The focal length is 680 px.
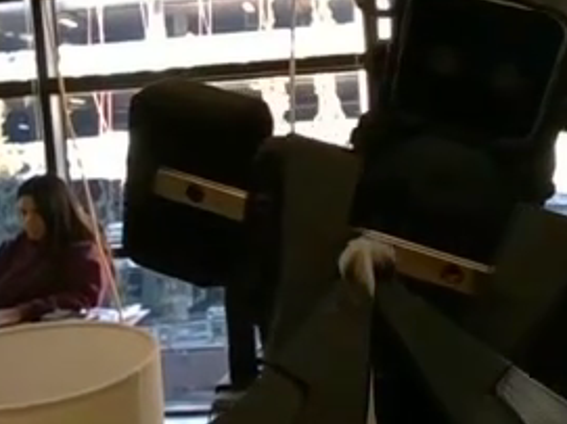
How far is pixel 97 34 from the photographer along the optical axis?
10.743ft

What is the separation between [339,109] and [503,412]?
126.91 inches

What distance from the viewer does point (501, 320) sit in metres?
0.155

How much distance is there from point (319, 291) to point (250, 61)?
3185 mm

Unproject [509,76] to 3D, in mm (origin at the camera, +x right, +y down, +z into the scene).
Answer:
(62, -37, 183)

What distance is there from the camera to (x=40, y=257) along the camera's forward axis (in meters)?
2.575

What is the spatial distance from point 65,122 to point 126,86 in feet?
1.120

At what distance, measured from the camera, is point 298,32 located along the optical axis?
10.484 ft

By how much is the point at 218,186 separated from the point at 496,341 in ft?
0.303

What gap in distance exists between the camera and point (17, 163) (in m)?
3.353

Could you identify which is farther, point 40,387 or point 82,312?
point 82,312

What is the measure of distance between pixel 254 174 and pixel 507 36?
0.078 meters

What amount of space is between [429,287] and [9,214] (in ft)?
11.438

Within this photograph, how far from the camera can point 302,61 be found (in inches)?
127.00

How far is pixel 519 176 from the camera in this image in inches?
7.58

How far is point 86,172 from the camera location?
10.999ft

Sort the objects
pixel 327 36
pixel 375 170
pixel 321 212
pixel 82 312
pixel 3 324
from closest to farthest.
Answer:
pixel 321 212 < pixel 375 170 < pixel 3 324 < pixel 82 312 < pixel 327 36

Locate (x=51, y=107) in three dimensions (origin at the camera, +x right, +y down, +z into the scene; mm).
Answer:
(-1129, -511, 3311)

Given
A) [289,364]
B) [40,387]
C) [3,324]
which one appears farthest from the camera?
[3,324]

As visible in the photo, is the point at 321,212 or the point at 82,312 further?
the point at 82,312

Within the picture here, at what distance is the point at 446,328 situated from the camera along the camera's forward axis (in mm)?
85

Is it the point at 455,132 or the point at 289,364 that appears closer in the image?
the point at 289,364

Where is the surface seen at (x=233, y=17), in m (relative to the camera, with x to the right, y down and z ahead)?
(-0.237, -0.929, 3.213)
